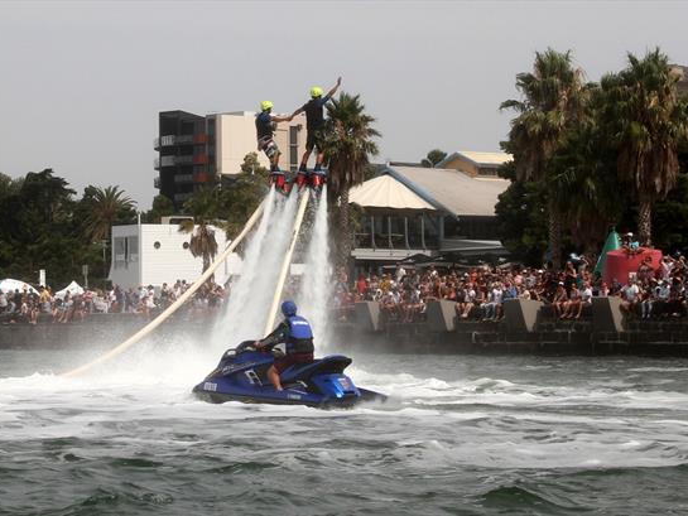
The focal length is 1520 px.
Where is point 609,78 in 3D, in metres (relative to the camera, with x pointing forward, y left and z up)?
(52.53, -9.13, 6.17)

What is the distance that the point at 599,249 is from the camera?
61.4 meters

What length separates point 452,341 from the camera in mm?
43583

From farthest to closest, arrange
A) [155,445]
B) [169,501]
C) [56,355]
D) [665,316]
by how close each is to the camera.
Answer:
[56,355]
[665,316]
[155,445]
[169,501]

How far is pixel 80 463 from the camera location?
1836cm

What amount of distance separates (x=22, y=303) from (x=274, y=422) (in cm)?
4253

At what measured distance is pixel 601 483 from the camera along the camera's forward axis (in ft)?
54.6

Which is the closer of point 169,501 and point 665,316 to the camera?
point 169,501

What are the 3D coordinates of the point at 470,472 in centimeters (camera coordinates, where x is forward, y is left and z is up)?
(1745, -144, -246)

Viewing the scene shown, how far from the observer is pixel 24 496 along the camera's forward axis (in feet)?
52.6

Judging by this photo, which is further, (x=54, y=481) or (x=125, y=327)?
(x=125, y=327)

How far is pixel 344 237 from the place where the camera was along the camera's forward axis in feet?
213

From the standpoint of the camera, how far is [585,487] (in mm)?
16407

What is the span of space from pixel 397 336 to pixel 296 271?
13.2 feet

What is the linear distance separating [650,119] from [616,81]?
84.7 inches

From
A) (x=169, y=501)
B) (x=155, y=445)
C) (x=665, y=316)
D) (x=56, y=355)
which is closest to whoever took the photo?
(x=169, y=501)

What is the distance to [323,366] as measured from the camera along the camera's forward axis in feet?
80.0

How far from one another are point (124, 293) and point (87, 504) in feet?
140

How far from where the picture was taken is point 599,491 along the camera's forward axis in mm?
16205

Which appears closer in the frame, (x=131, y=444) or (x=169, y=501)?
(x=169, y=501)

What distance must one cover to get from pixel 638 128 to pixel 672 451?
32.2 m

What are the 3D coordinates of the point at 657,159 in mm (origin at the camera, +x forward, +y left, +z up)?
(50378, -10335, 3251)

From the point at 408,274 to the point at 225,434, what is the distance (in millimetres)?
39464
